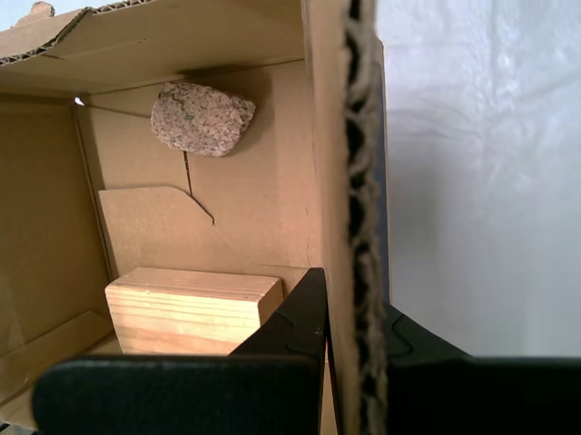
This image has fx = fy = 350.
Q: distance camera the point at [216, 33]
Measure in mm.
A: 144
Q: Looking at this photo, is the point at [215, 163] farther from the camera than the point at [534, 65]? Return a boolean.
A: True
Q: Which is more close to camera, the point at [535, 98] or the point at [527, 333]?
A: point at [535, 98]
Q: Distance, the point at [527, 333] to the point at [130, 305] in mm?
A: 249
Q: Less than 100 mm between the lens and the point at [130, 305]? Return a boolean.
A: False
